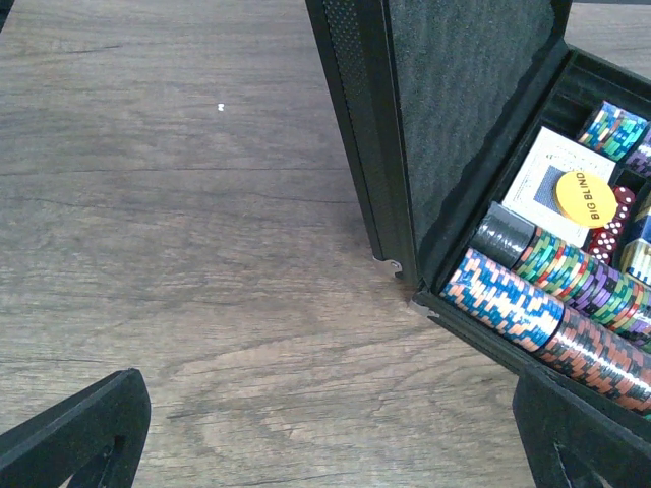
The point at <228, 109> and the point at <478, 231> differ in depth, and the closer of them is the point at <478, 231>.
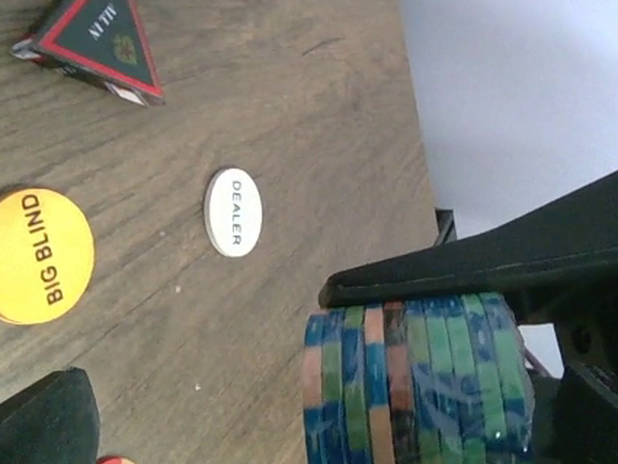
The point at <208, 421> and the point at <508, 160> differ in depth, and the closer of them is the point at <208, 421>.
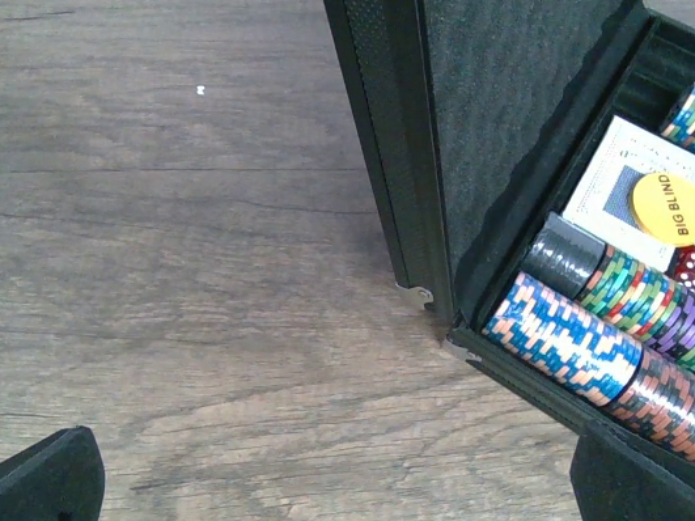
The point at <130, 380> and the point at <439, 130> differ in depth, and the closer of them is the point at <439, 130>.
